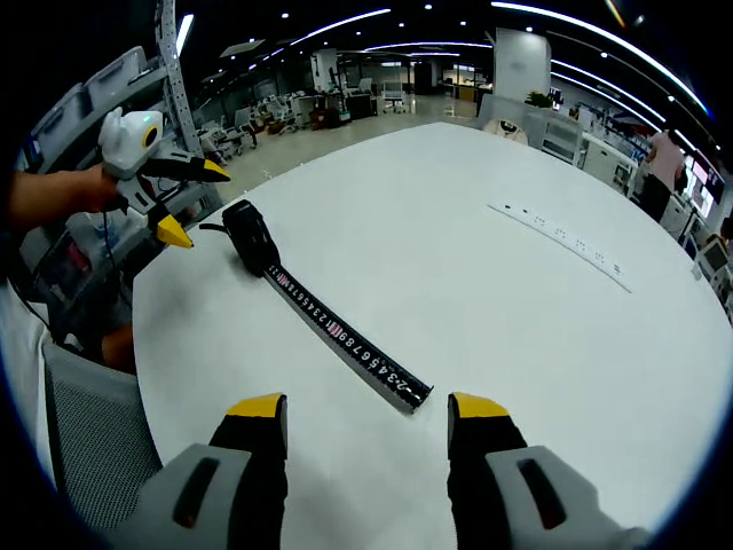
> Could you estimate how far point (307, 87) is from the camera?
416.0 centimeters.
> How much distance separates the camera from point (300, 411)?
18.1 centimeters.
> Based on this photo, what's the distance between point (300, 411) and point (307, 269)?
17.0 centimeters.
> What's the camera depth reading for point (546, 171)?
49.8 centimeters.
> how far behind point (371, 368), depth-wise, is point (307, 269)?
10.0 centimeters.
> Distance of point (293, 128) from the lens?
412.7 centimeters.
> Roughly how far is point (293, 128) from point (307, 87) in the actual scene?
136.1 centimeters.
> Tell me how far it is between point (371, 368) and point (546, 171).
69.8 centimeters.
